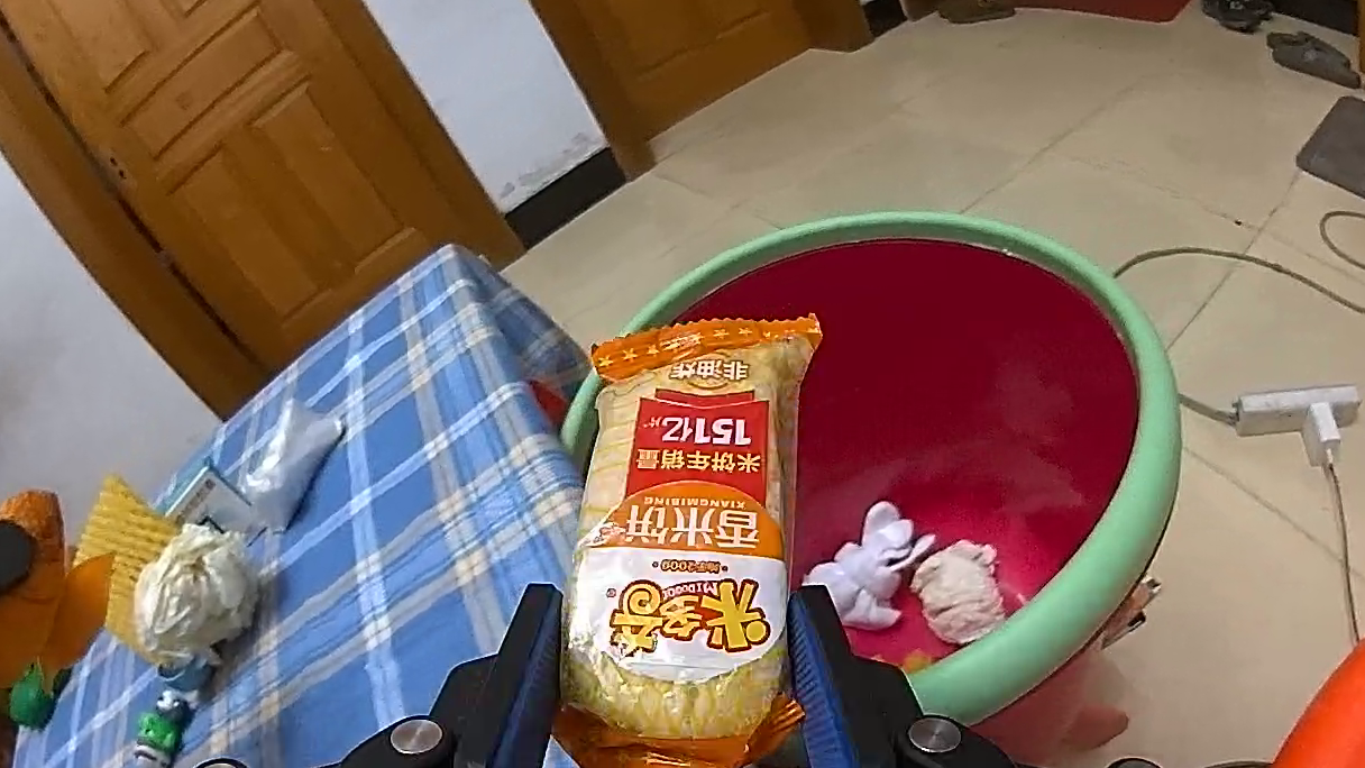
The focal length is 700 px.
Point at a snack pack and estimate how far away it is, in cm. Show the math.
Pixel: (687, 545)
Edges: (578, 541), (787, 554)
Size in the image = √((787 − 578)² + (554 − 541)²) = 209 px
Physical size ≈ 3.6 cm
Depth = focal length × physical size / size in the image = 700 × 3.6 / 209 = 12.1 cm
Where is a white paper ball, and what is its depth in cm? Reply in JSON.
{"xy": [195, 590], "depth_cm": 24.3}
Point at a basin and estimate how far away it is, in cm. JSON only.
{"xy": [1164, 444], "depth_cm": 16.3}
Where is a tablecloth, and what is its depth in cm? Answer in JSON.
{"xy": [428, 464], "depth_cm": 30.1}
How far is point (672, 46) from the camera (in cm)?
194.4
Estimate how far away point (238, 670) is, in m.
0.258
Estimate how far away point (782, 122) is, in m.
1.770
